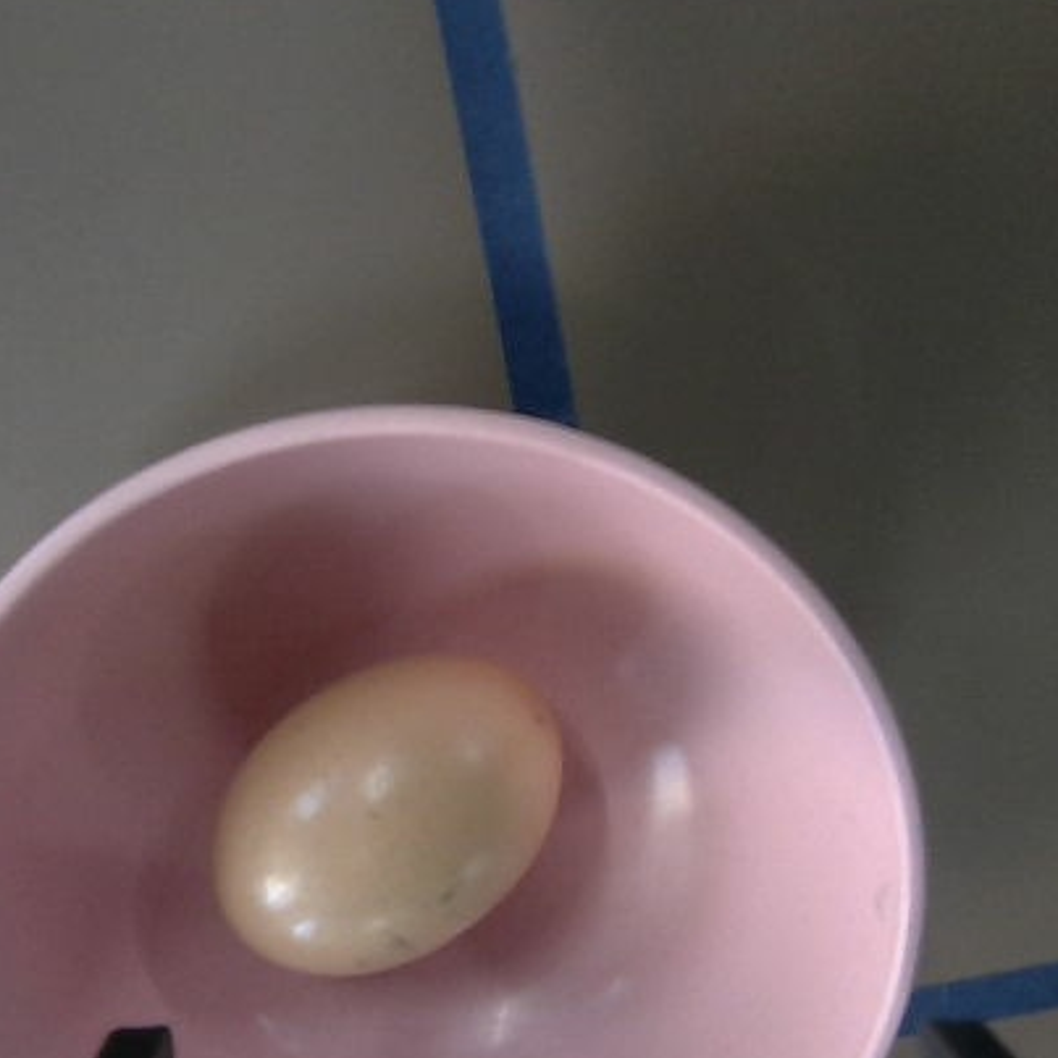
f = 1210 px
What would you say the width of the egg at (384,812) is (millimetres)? 57 mm wide.
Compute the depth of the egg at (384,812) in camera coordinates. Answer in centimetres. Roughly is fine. Estimated at 18 cm.
